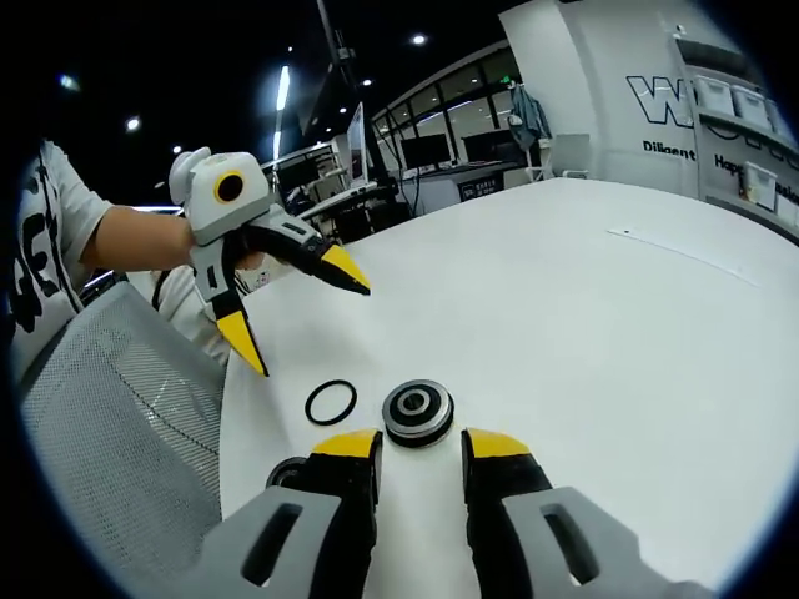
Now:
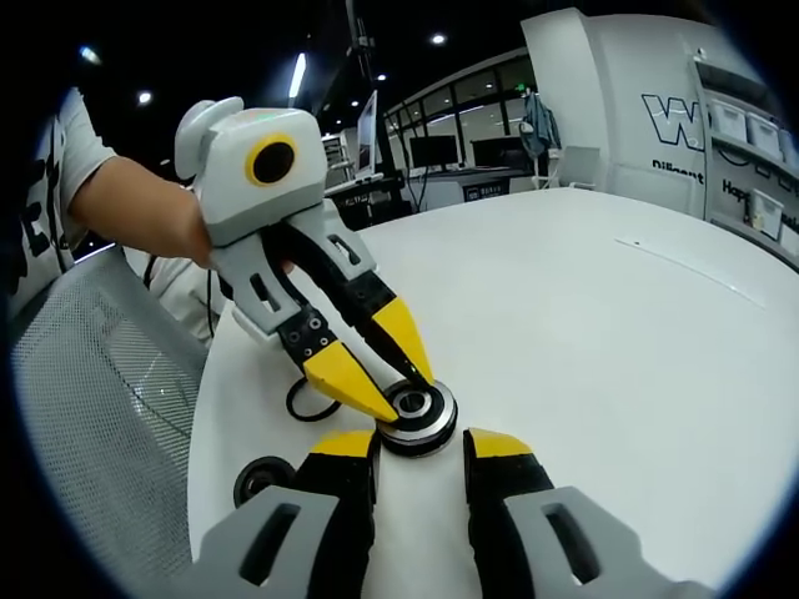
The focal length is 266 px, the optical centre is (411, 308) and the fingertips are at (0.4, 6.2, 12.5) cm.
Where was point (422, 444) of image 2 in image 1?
[423, 436]
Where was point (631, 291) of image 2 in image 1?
[620, 282]
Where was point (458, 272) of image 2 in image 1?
[454, 276]
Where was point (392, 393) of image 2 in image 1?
[397, 394]
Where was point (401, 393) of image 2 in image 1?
[405, 394]
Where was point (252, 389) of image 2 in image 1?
[275, 399]
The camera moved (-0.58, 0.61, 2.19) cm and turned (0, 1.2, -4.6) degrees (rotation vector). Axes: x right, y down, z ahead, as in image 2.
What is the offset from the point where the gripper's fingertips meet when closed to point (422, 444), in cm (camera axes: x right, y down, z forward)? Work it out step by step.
Same point in image 1: (423, 436)
Lens distortion: too large to triangulate
Depth ≈ 11.4 cm
Right of the camera ≈ 0.6 cm
Down from the camera ≈ 6.4 cm
From the fingertips = (right, down, depth) − fingertips = (0.6, 6.4, 11.4) − (0.4, 6.2, 12.5) = (0.2, 0.2, -1.1) cm
Between the fingers? yes
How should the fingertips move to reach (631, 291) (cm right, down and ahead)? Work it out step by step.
Same point in image 1: (620, 282)
Lens distortion: too large to triangulate
Depth ≈ 20.2 cm
Right of the camera ≈ 22.4 cm
Down from the camera ≈ -1.8 cm
From the fingertips = (right, down, depth) − fingertips = (22.4, -1.8, 20.2) − (0.4, 6.2, 12.5) = (22.0, -8.0, 7.7) cm
Between the fingers? no
